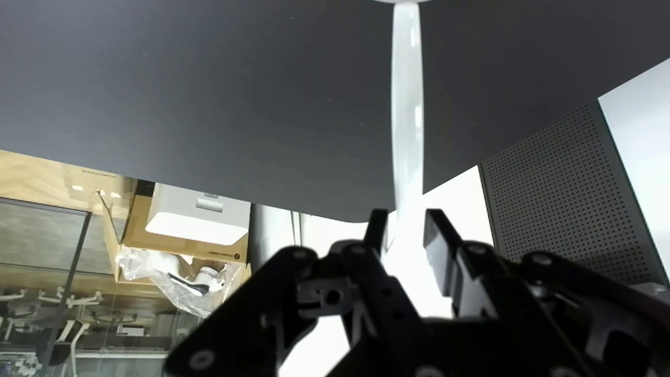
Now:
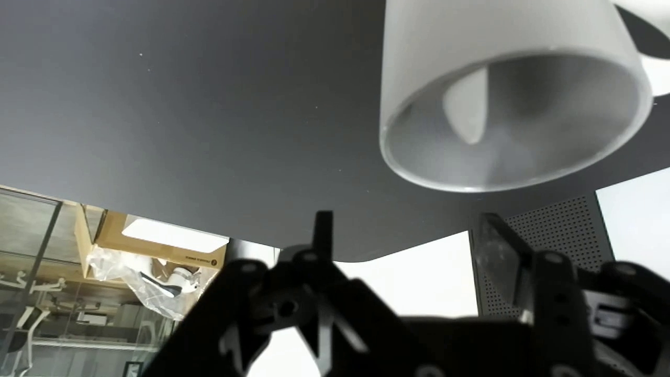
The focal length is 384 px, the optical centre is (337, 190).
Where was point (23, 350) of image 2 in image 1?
[67, 362]
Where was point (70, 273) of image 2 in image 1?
[105, 285]
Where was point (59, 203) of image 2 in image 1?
[89, 213]
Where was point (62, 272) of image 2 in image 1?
[98, 284]
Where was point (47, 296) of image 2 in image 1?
[86, 310]
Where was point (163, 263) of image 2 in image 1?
[189, 261]
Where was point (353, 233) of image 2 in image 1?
[358, 182]
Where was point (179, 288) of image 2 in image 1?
[206, 286]
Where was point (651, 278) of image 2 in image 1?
on the gripper
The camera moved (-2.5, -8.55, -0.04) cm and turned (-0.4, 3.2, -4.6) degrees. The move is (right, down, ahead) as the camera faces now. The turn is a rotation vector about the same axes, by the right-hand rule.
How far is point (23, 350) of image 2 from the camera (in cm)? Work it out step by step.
Same point in image 1: (67, 362)
Lens distortion: small
With the camera's turn undone = (67, 362) rotated by (0.4, -3.2, 4.6) degrees = (21, 342)
Parallax in y = 342 − 350 = -8 px, too small to triangulate
Depth ≈ 398.4 cm
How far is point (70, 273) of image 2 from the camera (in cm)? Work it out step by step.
Same point in image 1: (105, 285)
Lens distortion: small
With the camera's turn undone = (105, 285) rotated by (0.4, -3.2, 4.6) degrees = (68, 265)
Parallax in y = 265 − 273 = -8 px, too small to triangulate
Depth ≈ 448.9 cm
